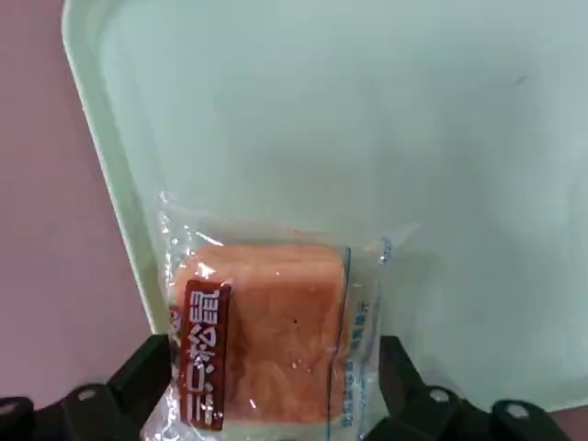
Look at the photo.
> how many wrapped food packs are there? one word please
one
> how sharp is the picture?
a bit soft and grainy
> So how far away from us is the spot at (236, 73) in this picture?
Roughly 17.3cm from the viewpoint.
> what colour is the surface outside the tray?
it's a dusty pink or mauve colour.
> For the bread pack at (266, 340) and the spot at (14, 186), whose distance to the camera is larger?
Looks like the spot at (14, 186).
